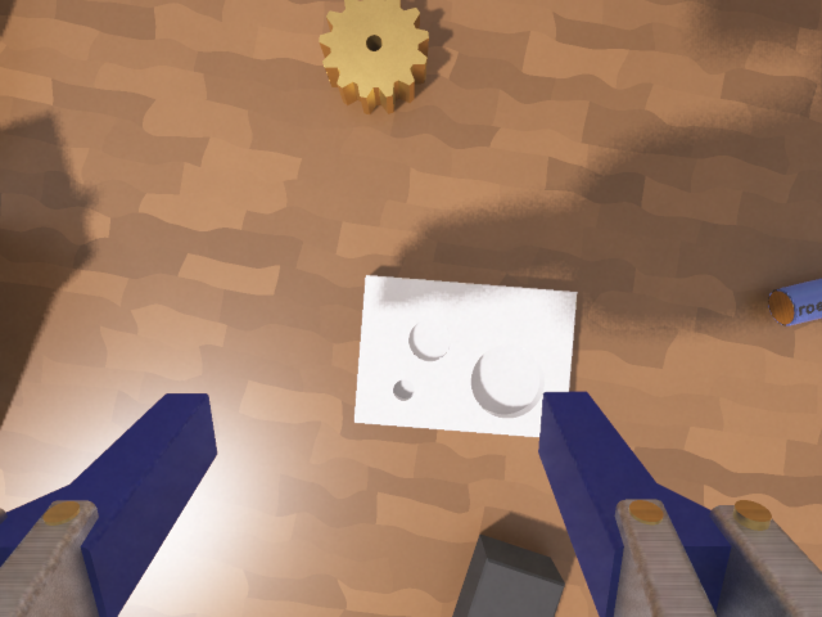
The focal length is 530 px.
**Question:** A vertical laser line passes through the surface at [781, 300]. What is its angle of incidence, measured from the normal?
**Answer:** 89 degrees

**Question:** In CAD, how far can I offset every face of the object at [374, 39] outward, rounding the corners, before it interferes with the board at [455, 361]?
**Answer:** 6.2 cm

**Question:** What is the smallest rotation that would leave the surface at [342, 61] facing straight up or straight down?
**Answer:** 1 degree

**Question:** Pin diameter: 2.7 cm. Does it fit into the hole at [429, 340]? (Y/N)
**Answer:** N

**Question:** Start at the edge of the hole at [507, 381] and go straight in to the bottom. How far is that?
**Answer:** 0.8 cm

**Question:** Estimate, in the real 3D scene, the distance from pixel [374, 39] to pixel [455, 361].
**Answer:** 12.0 cm

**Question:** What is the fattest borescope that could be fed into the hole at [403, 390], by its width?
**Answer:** 0.8 cm

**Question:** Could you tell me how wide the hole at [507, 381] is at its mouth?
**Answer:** 2.7 cm

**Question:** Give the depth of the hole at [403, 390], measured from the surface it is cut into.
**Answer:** 0.6 cm

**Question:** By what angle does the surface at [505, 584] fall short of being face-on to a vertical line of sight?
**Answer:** 0 degrees

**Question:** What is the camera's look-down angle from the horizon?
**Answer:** 90 degrees

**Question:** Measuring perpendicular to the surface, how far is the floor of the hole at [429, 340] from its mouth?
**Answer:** 0.3 cm

